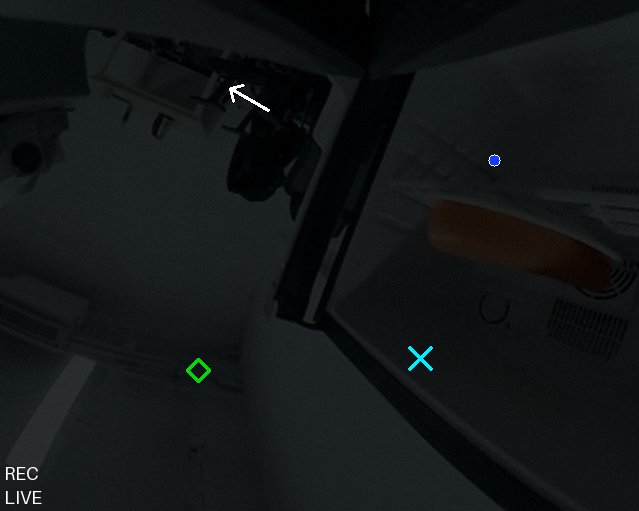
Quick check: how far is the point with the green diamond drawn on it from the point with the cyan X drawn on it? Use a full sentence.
Measured point to point, the point with the green diamond drawn on it and the point with the cyan X drawn on it are 2.988 m apart.
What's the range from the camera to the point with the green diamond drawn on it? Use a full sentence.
The point with the green diamond drawn on it is at a depth of 2.773 m.
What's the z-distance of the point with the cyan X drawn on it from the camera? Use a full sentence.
The camera sees the point with the cyan X drawn on it at a depth of 0.242 m.
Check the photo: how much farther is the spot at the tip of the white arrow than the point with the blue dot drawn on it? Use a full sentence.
Depth-wise, the spot at the tip of the white arrow exceeds the point with the blue dot drawn on it by 1.410 m.
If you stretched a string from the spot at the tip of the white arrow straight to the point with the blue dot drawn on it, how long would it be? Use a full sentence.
The spot at the tip of the white arrow and the point with the blue dot drawn on it sit about 1.892 m from each other.
